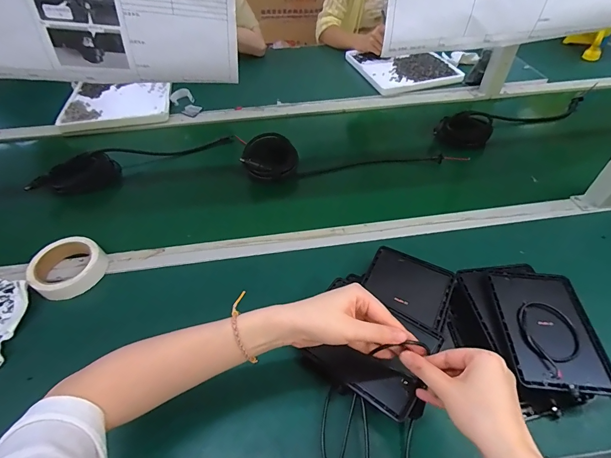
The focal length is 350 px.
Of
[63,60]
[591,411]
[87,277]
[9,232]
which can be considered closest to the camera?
[63,60]

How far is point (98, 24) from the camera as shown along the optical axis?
35.7cm

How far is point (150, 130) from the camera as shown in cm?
90.6

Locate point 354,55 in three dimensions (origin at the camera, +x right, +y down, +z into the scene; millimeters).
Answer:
(159, -569, 1149)

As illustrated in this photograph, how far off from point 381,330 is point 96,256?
1.538 feet

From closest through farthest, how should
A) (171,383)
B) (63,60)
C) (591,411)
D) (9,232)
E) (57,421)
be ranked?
(57,421) < (171,383) < (63,60) < (591,411) < (9,232)

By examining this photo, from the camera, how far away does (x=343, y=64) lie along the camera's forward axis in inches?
49.78

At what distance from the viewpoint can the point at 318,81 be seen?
124.7cm

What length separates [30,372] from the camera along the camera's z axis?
0.48 metres

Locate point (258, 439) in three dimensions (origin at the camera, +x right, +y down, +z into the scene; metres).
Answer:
(-0.055, 0.246, 0.410)

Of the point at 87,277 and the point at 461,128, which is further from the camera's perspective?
the point at 461,128

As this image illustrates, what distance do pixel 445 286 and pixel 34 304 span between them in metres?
0.61

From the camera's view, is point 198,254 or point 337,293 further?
point 198,254

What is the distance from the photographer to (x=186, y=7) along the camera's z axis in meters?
0.35

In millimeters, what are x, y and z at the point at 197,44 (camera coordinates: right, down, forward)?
(-119, -205, 388)

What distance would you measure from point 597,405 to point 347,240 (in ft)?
1.30

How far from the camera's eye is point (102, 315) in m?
0.53

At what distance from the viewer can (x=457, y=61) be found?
110.6 cm

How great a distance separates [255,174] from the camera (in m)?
0.74

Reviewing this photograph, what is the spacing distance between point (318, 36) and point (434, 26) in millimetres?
995

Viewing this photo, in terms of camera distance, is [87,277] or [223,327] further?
[87,277]

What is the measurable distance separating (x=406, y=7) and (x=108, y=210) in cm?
73.5

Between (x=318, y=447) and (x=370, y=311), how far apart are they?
6.98 inches
